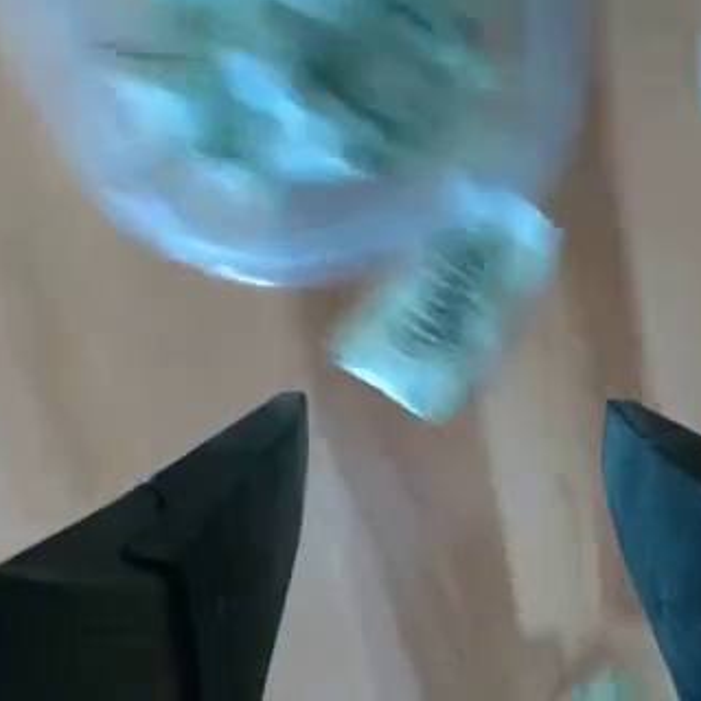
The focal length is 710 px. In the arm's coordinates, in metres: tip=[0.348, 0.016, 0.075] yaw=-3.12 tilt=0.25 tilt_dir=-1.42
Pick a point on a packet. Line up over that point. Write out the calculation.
Packet: pixel (419, 342)
Where the gripper would land: (452, 358)
Error right in the image ≈ -0.009 m
Error up in the image ≈ 0.004 m
Image right, in the arm's axes = (cos(yaw), sin(yaw)) = (cos(-3.12), sin(-3.12)) = (-1.000, -0.022)
Image up, in the arm's axes = (-sin(yaw), cos(yaw)) = (0.022, -1.000)
Move = error right × image right + error up × image up = -0.009 × (-1.000, -0.022) + 0.004 × (0.022, -1.000) = (0.009, -0.004) m
Goal = tip + move = (0.348, 0.016) + (0.009, -0.004) = (0.357, 0.012) m
Length of the move = √(0.009² + (-0.004)²) = 0.010 m
Lined up before the move (within 0.02 m)? 0.010 < 0.02, so yes
